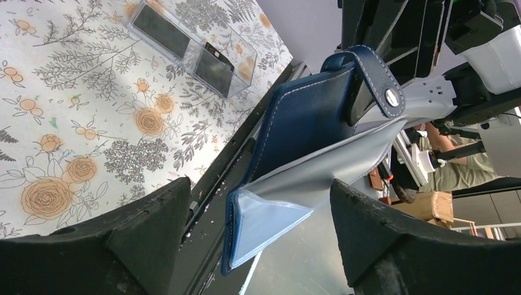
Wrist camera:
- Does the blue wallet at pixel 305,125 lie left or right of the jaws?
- Right.
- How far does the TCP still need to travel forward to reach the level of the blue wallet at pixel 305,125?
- 1.2 centimeters.
